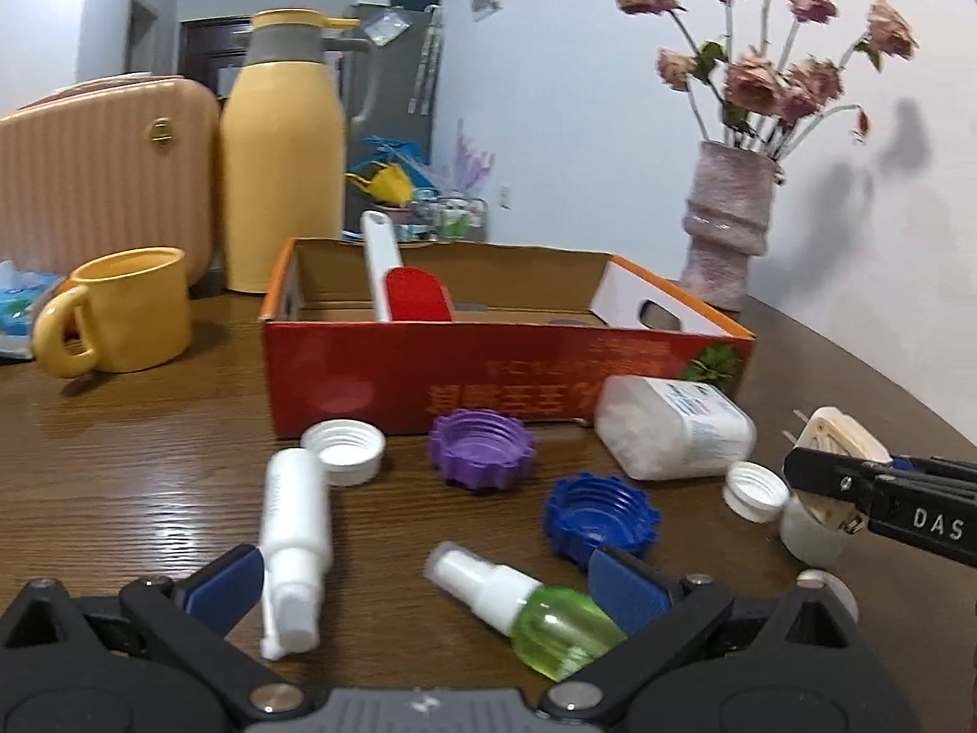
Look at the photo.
<question>Does `assert z(the purple-rimmed lid) <= z(the green spray bottle at (557, 629))` pass, with z the distance along the camera's optical axis?</question>
<answer>no</answer>
<question>If this photo were rotated 180 degrees, which side of the purple-rimmed lid would the yellow thermos jug be on: right or left?</question>
<answer>right</answer>
<question>If the photo were rotated 90 degrees clockwise, which would be further left: the green spray bottle at (557, 629) or the yellow thermos jug?</question>
<answer>the green spray bottle</answer>
<question>Which direction, left or right as seen in the image, should the yellow thermos jug be nudged to get it farther from the green spray bottle at (557, 629)?</question>
<answer>left</answer>
<question>A list sorted from nearest to farthest from the camera puts the green spray bottle at (557, 629) before the purple-rimmed lid. Is that order correct or wrong?</question>
<answer>correct</answer>
<question>Starting a slow upward pan at the bottom of the picture, which would a viewer see before the other: the yellow thermos jug or the purple-rimmed lid?</question>
<answer>the purple-rimmed lid</answer>
